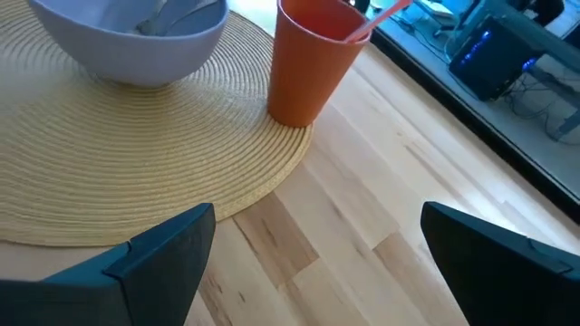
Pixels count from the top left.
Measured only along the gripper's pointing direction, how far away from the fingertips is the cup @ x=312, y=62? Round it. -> around 15 centimeters
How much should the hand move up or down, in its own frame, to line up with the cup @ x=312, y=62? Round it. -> up 5 centimeters
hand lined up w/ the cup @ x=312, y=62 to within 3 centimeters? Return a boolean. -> false
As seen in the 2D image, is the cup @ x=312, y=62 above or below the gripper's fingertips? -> above
